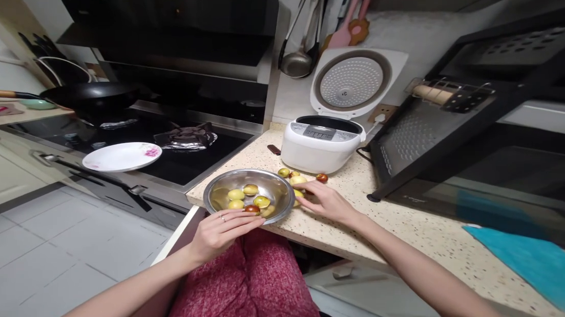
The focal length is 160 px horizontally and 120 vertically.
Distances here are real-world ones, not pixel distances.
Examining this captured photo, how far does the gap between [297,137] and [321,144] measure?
67 mm

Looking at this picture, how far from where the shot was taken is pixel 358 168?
620 millimetres

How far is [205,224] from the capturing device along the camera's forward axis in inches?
9.90

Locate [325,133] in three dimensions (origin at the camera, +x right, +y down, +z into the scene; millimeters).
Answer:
(108, -83, 437)

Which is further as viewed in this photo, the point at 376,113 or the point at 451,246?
the point at 376,113

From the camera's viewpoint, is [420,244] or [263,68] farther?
[263,68]

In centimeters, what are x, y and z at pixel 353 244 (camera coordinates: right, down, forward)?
(14.6, 23.7, 33.7)

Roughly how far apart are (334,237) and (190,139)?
0.62 metres

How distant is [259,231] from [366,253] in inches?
12.54

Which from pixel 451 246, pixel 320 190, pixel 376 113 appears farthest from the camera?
pixel 376 113

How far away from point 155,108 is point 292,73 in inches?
37.71

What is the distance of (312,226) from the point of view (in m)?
0.36

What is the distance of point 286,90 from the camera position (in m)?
0.71

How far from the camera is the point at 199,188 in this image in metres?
0.40

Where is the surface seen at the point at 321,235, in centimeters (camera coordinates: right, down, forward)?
(8.1, 22.1, 34.2)

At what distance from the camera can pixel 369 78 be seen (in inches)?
21.26

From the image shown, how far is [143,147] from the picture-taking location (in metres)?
0.51

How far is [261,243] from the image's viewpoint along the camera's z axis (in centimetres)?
46.9

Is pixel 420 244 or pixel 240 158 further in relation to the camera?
pixel 240 158

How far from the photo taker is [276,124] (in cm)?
82.8

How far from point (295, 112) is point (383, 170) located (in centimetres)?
49.7

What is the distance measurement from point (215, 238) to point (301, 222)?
0.20 metres

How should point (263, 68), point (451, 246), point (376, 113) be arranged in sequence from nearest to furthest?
point (451, 246), point (263, 68), point (376, 113)
